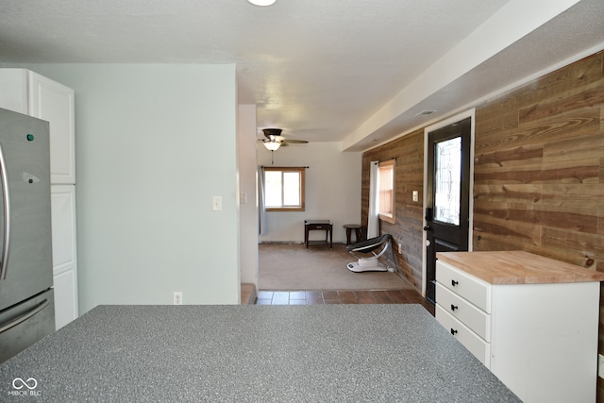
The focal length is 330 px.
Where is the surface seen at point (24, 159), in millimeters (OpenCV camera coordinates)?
(-1576, -241, 1857)

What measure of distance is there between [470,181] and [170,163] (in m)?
2.60

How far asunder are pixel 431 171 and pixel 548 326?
232 centimetres

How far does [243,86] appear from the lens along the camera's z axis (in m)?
3.07

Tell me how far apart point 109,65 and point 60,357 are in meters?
2.42

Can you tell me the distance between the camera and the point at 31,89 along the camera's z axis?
2.09 m

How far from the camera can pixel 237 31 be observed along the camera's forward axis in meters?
2.02

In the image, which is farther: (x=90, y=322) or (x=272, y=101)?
(x=272, y=101)

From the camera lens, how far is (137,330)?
41.3 inches

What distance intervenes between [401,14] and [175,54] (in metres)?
1.59

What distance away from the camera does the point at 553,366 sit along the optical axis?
65.1 inches

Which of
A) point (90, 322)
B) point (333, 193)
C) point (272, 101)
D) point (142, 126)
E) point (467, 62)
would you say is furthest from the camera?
point (333, 193)

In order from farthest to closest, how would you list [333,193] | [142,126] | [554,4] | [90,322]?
[333,193] → [142,126] → [554,4] → [90,322]

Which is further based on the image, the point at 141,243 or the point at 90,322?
the point at 141,243

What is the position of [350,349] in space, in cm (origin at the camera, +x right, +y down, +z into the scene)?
(14, 42, 93)

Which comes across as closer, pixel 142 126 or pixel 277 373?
pixel 277 373

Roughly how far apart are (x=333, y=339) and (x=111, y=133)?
248 centimetres

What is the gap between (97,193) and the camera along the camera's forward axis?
8.61 feet

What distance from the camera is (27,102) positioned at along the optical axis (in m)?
2.08

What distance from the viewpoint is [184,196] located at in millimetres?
2658

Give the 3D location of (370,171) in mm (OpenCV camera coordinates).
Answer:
(1347, -594, 6445)

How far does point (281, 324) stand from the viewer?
110 cm

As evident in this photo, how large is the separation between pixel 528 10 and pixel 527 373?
175 cm
